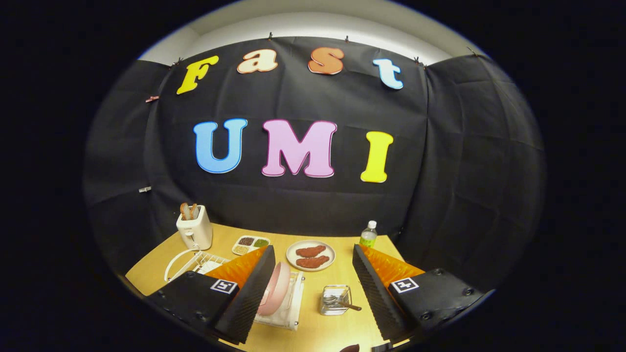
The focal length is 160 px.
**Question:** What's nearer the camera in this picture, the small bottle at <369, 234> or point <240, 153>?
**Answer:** The small bottle at <369, 234>.

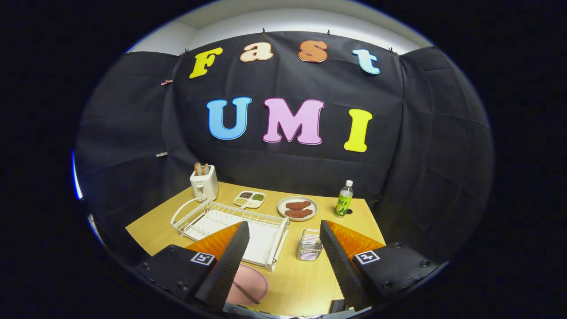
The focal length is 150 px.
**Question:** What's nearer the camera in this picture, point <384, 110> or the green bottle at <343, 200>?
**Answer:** The green bottle at <343, 200>.

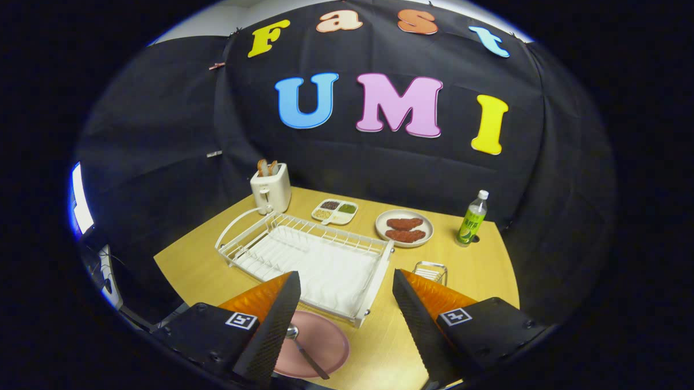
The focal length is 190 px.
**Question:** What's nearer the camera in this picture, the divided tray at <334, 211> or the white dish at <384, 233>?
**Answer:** The white dish.

